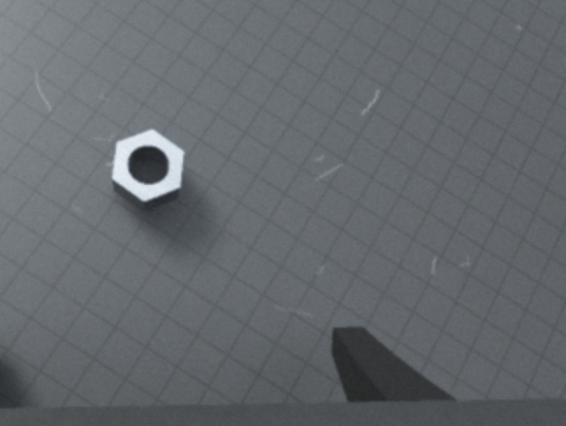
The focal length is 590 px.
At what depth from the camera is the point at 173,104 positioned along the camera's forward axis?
15.6cm

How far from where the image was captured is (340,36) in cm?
17.5

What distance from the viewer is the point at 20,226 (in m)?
0.135

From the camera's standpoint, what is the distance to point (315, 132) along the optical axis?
0.164 metres

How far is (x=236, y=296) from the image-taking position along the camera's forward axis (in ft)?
0.471

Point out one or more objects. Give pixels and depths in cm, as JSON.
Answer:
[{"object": "nut", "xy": [150, 152], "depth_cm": 14.5}]

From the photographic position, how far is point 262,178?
0.510 ft

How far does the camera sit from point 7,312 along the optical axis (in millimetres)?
128

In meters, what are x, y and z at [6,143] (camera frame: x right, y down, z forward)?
(-0.069, -0.017, 0.141)

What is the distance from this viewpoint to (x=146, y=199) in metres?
0.137
